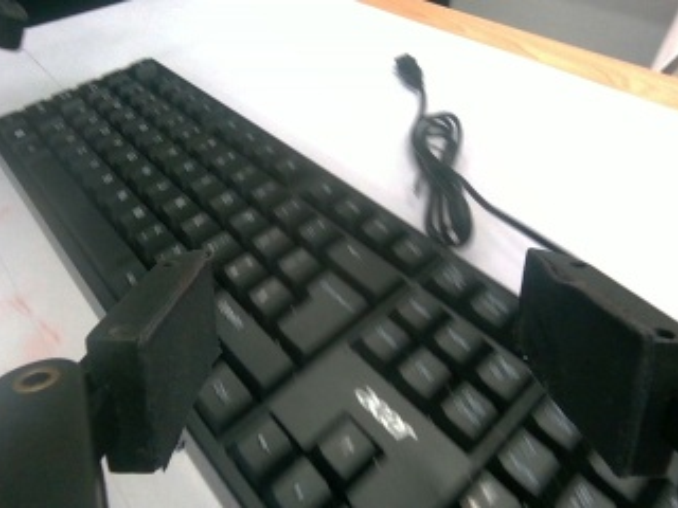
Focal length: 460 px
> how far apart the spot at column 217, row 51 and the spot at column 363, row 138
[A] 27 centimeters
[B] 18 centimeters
[B] 18 centimeters
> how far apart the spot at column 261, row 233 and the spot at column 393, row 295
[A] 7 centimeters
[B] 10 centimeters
[A] 7 centimeters
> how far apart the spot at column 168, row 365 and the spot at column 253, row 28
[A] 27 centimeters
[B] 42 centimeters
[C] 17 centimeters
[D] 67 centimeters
[B] 42 centimeters
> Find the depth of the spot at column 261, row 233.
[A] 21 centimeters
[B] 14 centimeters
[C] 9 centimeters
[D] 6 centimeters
[A] 21 centimeters
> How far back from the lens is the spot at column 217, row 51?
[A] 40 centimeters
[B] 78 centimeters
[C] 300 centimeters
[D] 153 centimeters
[A] 40 centimeters
